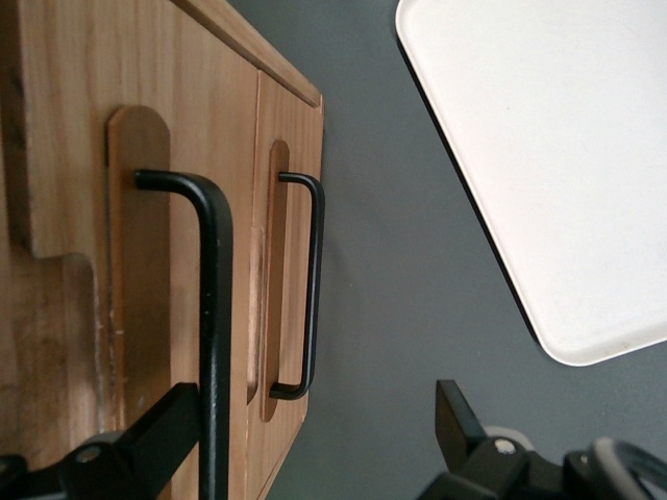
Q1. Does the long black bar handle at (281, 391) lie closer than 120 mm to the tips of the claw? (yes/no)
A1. no

